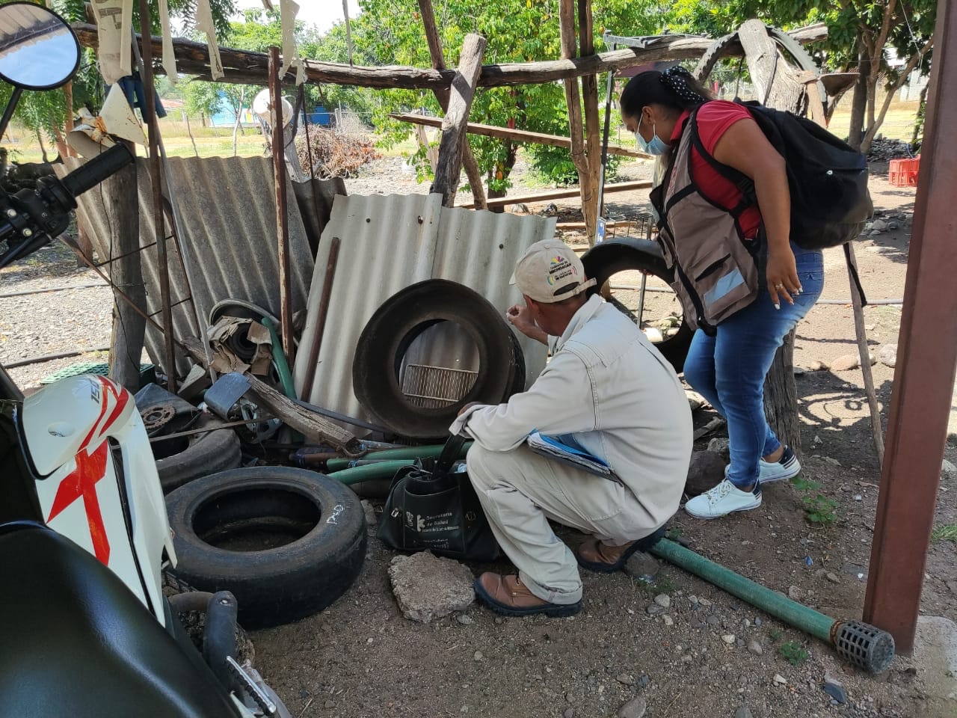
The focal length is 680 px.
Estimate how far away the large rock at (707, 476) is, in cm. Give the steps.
Endpoints: (701, 450), (701, 494)
True size: about 24.9 cm
Size in the image = 494 - 450 = 44 px
Distance = focal length * true size / size in the image = 680 * 24.9 / 44 = 384.8 cm
